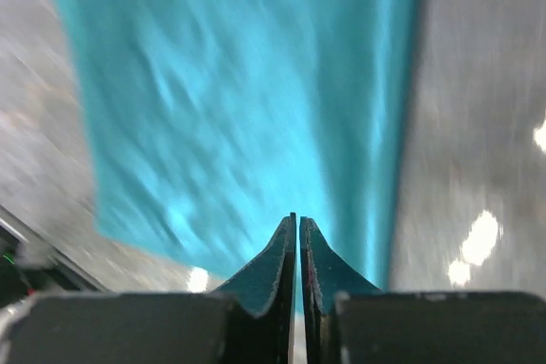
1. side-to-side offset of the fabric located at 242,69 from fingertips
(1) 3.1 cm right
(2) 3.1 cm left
(2)
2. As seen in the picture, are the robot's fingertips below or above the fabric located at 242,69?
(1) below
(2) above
(1)
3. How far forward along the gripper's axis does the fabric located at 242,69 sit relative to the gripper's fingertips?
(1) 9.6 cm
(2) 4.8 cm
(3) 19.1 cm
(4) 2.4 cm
(1)
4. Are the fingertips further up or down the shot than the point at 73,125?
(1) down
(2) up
(1)
